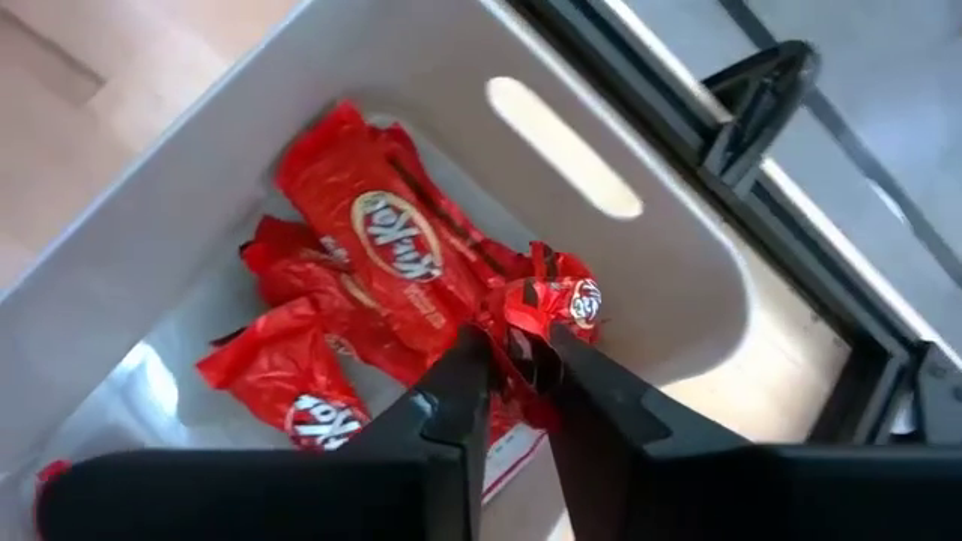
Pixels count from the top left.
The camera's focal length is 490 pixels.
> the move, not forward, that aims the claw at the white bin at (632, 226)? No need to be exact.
4 cm right, 1 cm up.
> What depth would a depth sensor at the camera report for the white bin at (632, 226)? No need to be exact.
15 cm.
